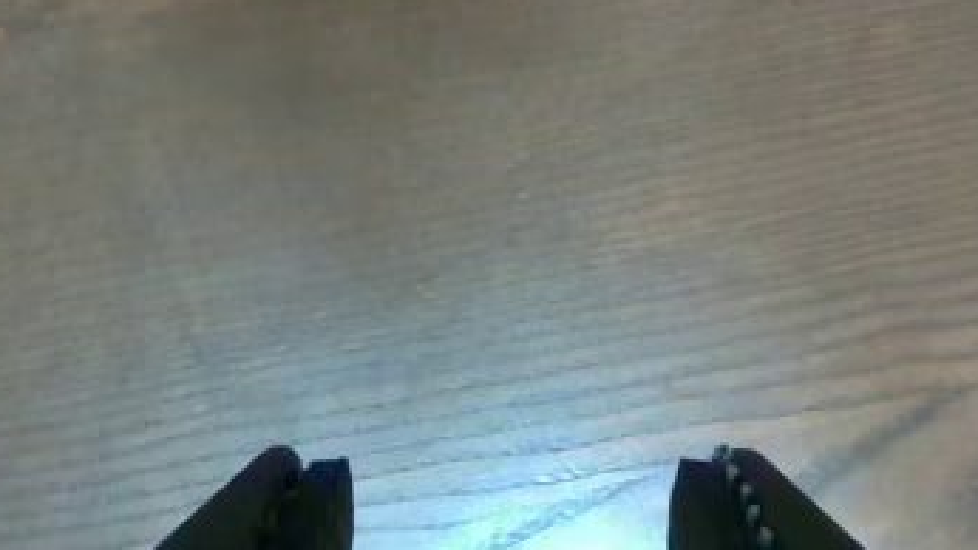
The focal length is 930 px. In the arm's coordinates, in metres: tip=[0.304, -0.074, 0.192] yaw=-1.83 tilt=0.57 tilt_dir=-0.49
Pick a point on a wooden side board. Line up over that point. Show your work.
Wooden side board: at (894, 185)
Where the gripper would land: (417, 342)
Error right in the image ≈ 0.164 m
Error up in the image ≈ 0.053 m
Image right, in the arm's axes = (cos(yaw), sin(yaw)) = (cos(-1.83), sin(-1.83)) = (-0.256, -0.967)
Image up, in the arm's axes = (-sin(yaw), cos(yaw)) = (0.967, -0.256)
Move = error right × image right + error up × image up = 0.164 × (-0.256, -0.967) + 0.053 × (0.967, -0.256) = (0.009, -0.172) m
Goal = tip + move = (0.304, -0.074) + (0.009, -0.172) = (0.313, -0.246) m
Distance to move = √(0.009² + (-0.172)²) = 0.172 m
Lined up before the move (within 0.02 m)? 0.172 ≥ 0.02, so no
